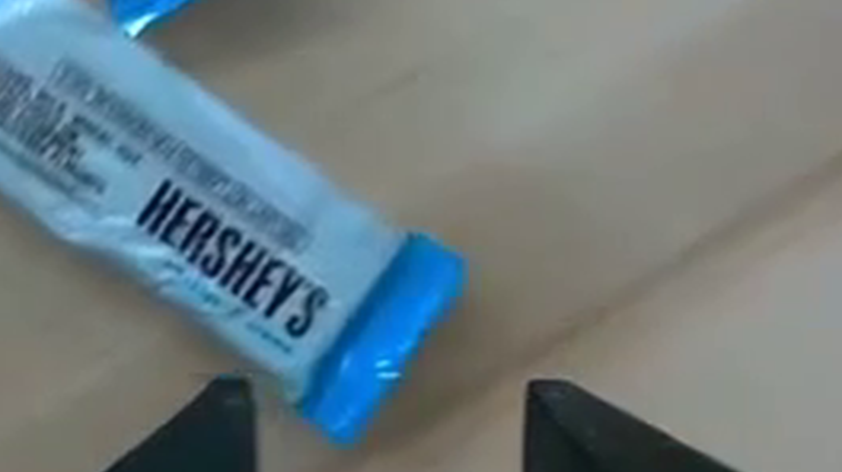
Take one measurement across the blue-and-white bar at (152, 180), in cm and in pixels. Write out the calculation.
Real span ~ 2.9 cm
Opposite edges: (102, 253), (212, 96)
Span in pixels = sqrt((212 - 102)**2 + (253 - 96)**2) = 192 px
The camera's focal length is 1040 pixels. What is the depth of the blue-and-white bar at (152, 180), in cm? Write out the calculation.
Depth = focal length * real span / span in pixels = 1040 * 2.9 / 192 = 15.7 cm
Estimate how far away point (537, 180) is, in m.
0.167
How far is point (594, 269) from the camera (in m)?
0.170
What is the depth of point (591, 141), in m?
0.167
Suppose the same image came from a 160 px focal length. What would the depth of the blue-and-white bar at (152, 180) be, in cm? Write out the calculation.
Depth = focal length * real span / span in pixels = 160 * 2.9 / 192 = 2.4 cm
